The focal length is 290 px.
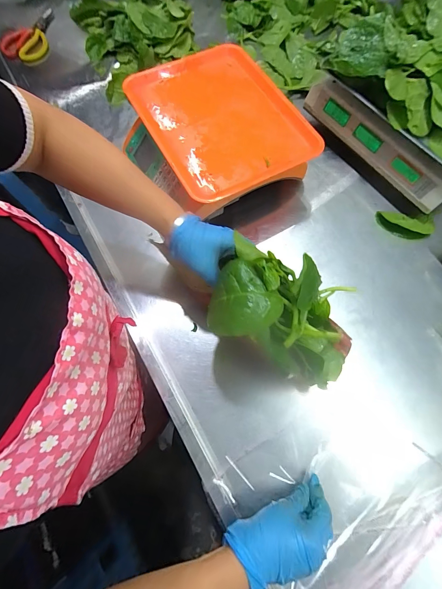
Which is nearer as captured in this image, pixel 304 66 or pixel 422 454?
pixel 422 454

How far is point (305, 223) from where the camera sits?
1.780ft

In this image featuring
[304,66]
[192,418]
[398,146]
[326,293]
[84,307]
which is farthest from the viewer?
[304,66]

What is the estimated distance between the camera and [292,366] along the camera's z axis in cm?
40.8

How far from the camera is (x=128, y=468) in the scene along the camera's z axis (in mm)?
1070

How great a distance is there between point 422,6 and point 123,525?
139.9cm

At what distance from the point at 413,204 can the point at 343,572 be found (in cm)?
57.1

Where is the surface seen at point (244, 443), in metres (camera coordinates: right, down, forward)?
(0.034, 0.212, 0.426)

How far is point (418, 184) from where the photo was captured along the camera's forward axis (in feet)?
1.63

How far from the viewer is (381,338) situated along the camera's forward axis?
478 mm

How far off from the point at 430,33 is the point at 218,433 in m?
0.73

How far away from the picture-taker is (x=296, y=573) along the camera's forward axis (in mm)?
322

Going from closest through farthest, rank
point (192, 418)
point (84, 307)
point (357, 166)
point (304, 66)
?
point (84, 307), point (192, 418), point (357, 166), point (304, 66)

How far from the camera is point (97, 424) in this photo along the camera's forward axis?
248 millimetres

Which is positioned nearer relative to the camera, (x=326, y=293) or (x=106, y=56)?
(x=326, y=293)

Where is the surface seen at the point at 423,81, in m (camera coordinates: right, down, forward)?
(0.334, -0.352, 0.454)

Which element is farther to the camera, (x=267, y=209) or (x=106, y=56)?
(x=106, y=56)

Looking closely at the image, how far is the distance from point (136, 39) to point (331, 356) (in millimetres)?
805

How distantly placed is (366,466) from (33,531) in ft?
2.67

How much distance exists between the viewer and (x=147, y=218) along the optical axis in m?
0.37

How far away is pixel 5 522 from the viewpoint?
0.19 meters

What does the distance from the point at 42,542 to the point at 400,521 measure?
2.693 feet

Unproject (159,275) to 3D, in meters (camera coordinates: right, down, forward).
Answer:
(-0.107, -0.035, 0.509)
